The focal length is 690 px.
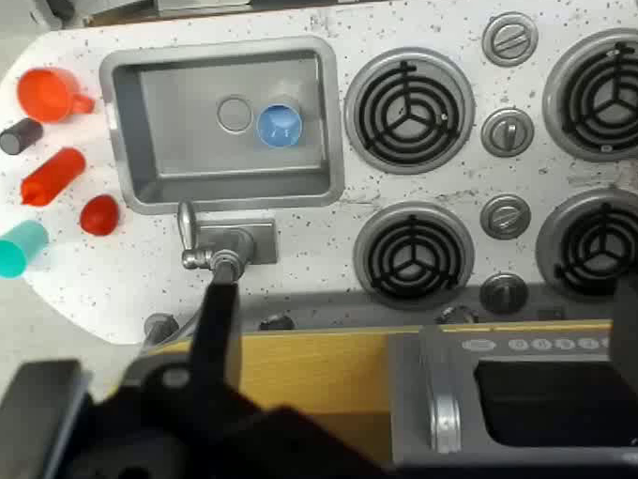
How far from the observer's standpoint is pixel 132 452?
0.11 metres

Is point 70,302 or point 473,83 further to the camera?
point 70,302

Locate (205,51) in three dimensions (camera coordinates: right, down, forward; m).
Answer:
(-0.116, -0.192, 0.697)

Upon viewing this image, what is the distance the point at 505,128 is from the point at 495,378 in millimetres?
338

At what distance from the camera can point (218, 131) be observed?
2.558 ft

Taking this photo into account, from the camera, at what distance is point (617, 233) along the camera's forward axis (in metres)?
0.73

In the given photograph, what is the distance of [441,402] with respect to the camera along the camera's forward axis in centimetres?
40.9

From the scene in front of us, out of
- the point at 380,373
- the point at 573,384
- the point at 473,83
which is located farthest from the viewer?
the point at 473,83

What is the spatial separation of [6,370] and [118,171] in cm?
106.8

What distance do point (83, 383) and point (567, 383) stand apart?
0.38m

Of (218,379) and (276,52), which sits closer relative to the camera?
(218,379)

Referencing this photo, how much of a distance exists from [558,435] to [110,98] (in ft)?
1.82

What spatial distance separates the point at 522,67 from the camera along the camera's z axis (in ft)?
2.22

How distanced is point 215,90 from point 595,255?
452 millimetres

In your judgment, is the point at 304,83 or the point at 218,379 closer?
the point at 218,379

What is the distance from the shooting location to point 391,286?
778 millimetres

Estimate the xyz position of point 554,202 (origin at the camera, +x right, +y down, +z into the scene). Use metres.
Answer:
(0.249, -0.039, 0.730)

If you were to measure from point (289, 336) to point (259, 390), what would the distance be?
0.05 meters

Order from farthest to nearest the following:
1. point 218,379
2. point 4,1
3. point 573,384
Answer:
point 4,1 → point 573,384 → point 218,379

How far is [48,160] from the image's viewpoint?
72.4 cm

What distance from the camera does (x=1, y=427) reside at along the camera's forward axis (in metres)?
0.10

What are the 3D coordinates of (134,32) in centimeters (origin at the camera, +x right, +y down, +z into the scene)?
(-18.8, -21.1, 69.5)

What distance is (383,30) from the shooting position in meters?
0.67
